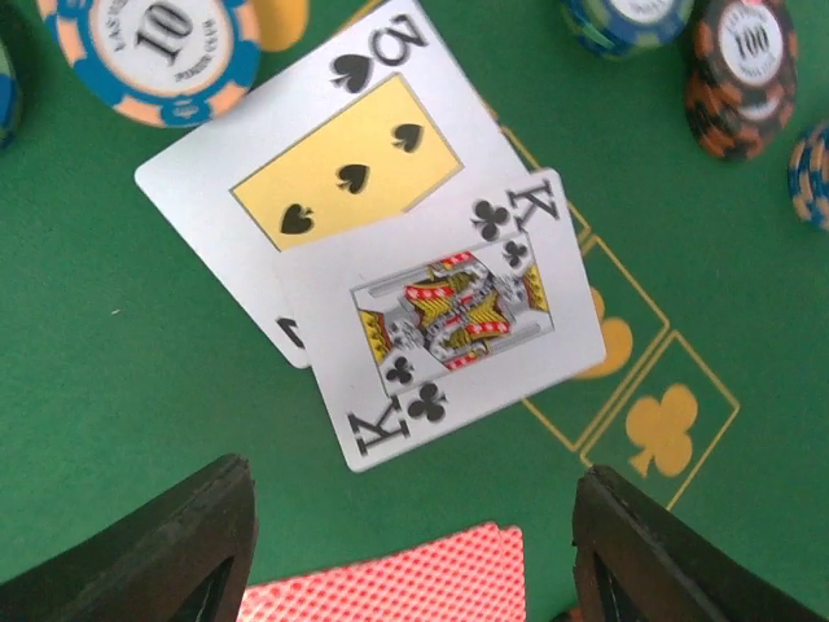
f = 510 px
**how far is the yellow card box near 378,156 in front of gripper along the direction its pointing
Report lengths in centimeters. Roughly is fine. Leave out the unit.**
7

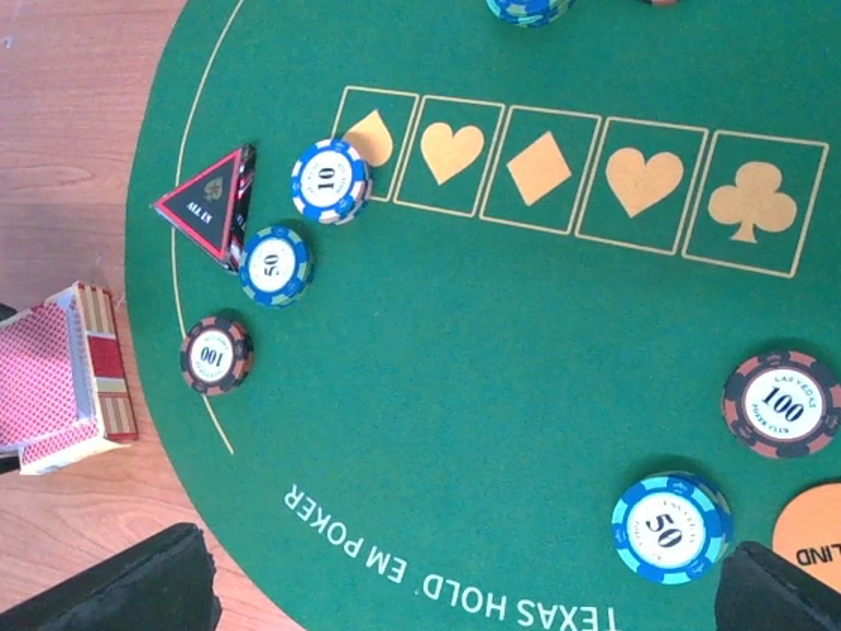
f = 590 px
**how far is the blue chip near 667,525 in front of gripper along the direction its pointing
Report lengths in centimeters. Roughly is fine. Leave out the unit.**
10

